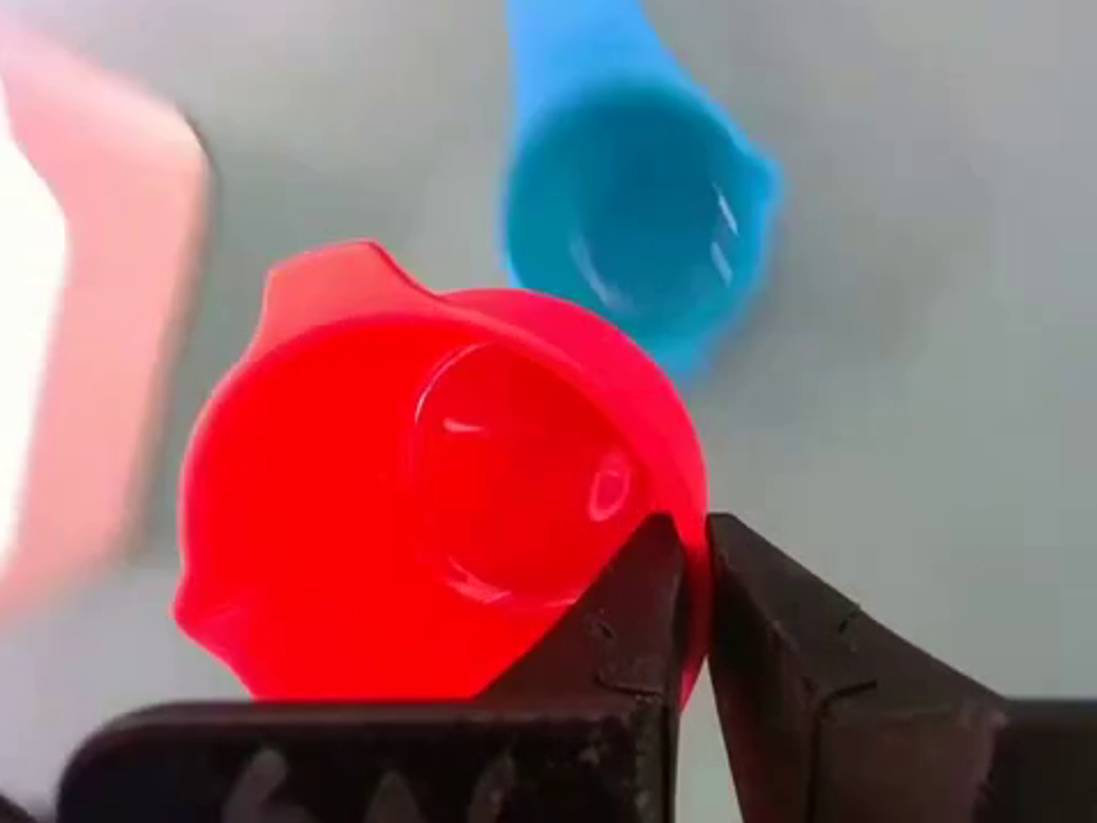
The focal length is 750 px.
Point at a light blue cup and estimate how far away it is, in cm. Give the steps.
Pixel: (641, 224)
Edge pixels: (506, 183), (781, 191)
Apparent span = sqrt((781 - 506)^2 + (191 - 183)^2) = 275 px
Actual span: about 8.3 cm
Distance from the camera = focal length * actual span / apparent span = 750 * 8.3 / 275 = 22.6 cm
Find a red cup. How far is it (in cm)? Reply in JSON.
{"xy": [434, 547], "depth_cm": 14.1}
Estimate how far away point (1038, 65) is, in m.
0.21
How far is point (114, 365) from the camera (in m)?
0.25
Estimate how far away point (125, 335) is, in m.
0.25
